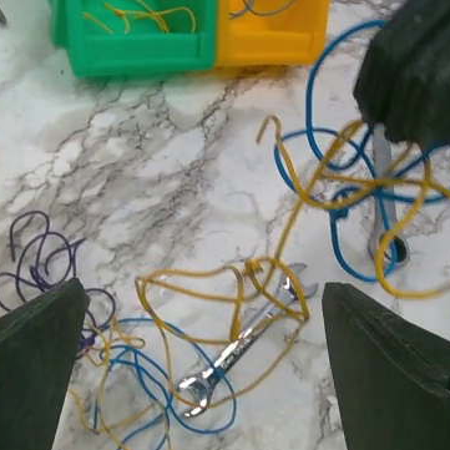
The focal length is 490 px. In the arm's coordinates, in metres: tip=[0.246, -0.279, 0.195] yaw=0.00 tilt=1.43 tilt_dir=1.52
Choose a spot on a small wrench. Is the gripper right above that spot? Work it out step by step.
Small wrench: pixel (201, 384)
Going straight down, the gripper lands at: (206, 296)
Offset right in the picture ≈ 0.054 m
Offset up in the picture ≈ 0.019 m (measured in the arm's xy plane; from this camera angle, the point appears below the landing spot)
Picture right, in the arm's axes = (cos(yaw), sin(yaw)) = (cos(0.00), sin(0.00)) = (1.000, 0.000)
Picture up, in the arm's axes = (-sin(yaw), cos(yaw)) = (0.000, 1.000)
Move = offset right × picture right + offset up × picture up = 0.054 × (1.000, 0.000) + 0.019 × (0.000, 1.000) = (0.054, 0.019) m
New position = tip + move = (0.246, -0.279) + (0.054, 0.019) = (0.300, -0.260) m
Distance to move = √(0.054² + 0.019²) = 0.057 m
Lined up (within 0.02 m)? 0.057 ≥ 0.02, so no
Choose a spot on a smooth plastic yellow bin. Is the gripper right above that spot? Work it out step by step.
Smooth plastic yellow bin: pixel (289, 36)
Going straight down, the gripper lands at: (206, 296)
Offset right in the picture ≈ 0.111 m
Offset up in the picture ≈ 0.321 m
Picture right, in the arm's axes = (cos(yaw), sin(yaw)) = (cos(0.00), sin(0.00)) = (1.000, 0.000)
Picture up, in the arm's axes = (-sin(yaw), cos(yaw)) = (0.000, 1.000)
Move = offset right × picture right + offset up × picture up = 0.111 × (1.000, 0.000) + 0.321 × (0.000, 1.000) = (0.111, 0.321) m
New position = tip + move = (0.246, -0.279) + (0.111, 0.321) = (0.357, 0.042) m
Distance to move = √(0.111² + 0.321²) = 0.340 m
Lined up (within 0.02 m)? 0.340 ≥ 0.02, so no
